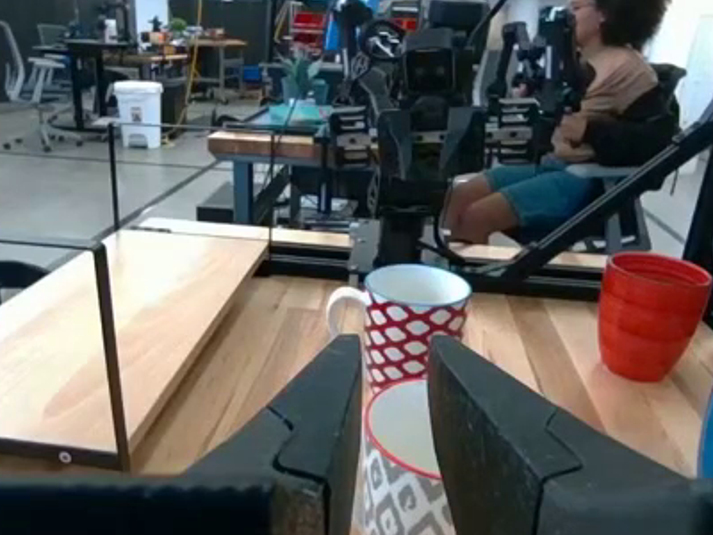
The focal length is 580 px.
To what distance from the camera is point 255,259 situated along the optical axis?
661mm

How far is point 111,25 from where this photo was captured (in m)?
4.847

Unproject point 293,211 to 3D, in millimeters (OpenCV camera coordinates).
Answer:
(-292, -258, 2651)

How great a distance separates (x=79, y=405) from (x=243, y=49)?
16.645 ft

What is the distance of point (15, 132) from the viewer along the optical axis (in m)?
5.039

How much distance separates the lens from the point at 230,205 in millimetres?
2184

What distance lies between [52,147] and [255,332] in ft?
17.196

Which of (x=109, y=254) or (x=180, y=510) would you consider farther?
(x=109, y=254)

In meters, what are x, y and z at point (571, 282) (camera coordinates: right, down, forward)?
(0.268, 0.019, 0.725)

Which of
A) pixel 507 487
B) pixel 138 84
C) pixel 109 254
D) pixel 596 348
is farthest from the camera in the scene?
pixel 138 84

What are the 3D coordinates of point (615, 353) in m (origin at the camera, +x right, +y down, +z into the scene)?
(0.245, 0.082, 0.548)

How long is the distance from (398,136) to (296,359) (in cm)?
22.7

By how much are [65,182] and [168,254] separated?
13.167 ft

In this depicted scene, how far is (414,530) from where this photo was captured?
0.904 feet

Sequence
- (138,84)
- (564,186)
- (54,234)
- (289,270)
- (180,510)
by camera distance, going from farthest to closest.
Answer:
(138,84) → (54,234) → (564,186) → (289,270) → (180,510)

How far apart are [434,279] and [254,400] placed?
18.2 cm

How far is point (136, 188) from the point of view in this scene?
4.006 meters

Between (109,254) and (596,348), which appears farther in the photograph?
(109,254)

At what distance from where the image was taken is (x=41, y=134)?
4890mm

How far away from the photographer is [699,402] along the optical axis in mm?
521

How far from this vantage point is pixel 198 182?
4202mm

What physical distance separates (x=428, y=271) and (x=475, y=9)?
0.250 m
